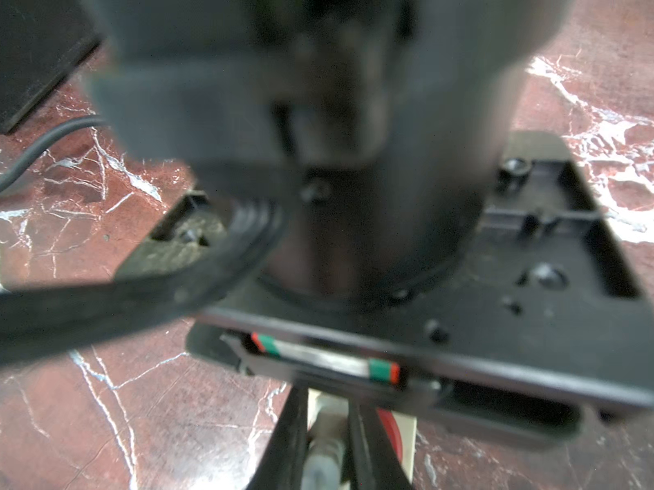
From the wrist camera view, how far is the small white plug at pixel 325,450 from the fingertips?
3 cm
